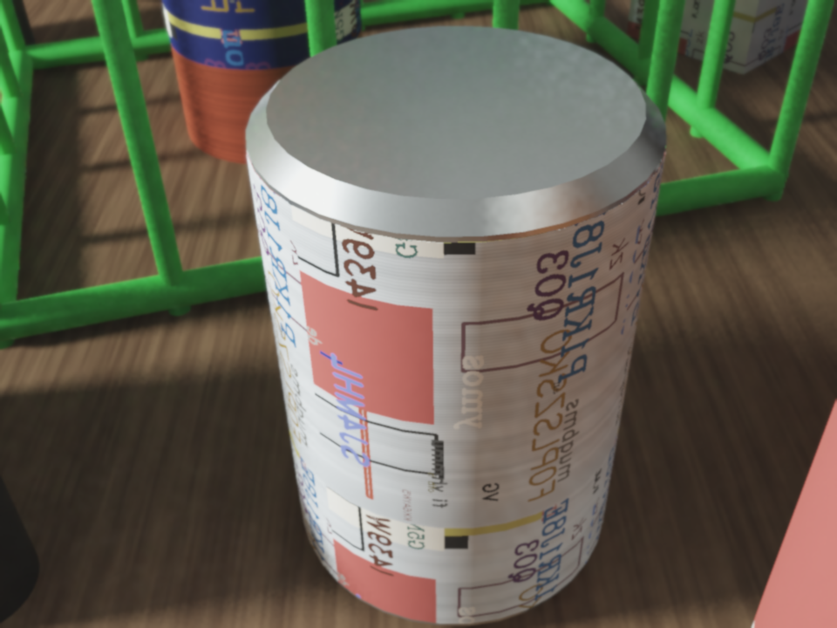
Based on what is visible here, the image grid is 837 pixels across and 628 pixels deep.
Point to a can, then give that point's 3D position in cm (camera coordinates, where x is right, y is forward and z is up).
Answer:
[454,305], at (0.6, 14.3, 0.1)

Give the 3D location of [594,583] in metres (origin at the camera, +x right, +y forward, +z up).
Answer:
(0.041, 0.212, -0.062)

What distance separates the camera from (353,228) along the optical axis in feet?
0.454

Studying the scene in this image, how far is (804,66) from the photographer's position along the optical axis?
30.3 centimetres

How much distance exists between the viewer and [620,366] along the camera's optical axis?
6.85 inches

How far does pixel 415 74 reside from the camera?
0.169 metres

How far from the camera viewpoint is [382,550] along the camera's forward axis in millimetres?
188

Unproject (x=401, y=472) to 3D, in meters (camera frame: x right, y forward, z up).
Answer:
(-0.003, 0.170, -0.029)

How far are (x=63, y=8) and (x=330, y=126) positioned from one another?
0.412 meters

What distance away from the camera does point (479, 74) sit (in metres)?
0.168

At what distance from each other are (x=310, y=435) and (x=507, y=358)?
0.050 metres

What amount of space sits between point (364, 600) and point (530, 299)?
3.68 inches

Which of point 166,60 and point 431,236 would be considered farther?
point 166,60

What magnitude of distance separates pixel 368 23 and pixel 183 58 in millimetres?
139

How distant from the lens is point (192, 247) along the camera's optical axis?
1.050 ft

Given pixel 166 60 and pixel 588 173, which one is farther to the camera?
pixel 166 60

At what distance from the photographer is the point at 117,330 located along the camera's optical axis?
0.286 meters

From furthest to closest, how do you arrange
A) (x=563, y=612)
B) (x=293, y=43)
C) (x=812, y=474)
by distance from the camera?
(x=293, y=43), (x=563, y=612), (x=812, y=474)
